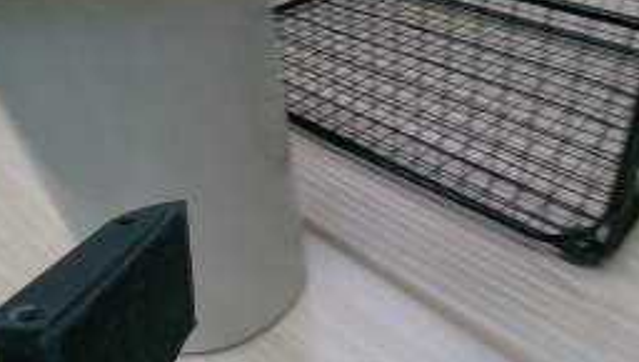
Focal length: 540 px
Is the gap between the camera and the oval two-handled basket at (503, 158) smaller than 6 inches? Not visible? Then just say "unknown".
unknown
If I'm looking through this camera, how far away is the tumbler at (146, 96)? Not visible? Then just say "unknown".
It's roughly 5.5 inches from the lens.
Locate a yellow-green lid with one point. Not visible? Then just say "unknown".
unknown
Given the basket at (520, 73) and pixel (98, 96), return the one farther from the camera. Not visible? Then just say "unknown".
The basket at (520, 73), by depth.
